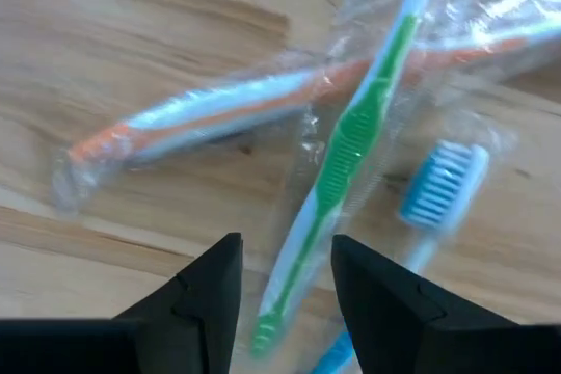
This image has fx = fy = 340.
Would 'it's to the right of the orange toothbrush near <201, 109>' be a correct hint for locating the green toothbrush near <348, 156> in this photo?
yes
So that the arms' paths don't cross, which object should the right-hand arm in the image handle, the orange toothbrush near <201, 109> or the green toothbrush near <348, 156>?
the green toothbrush
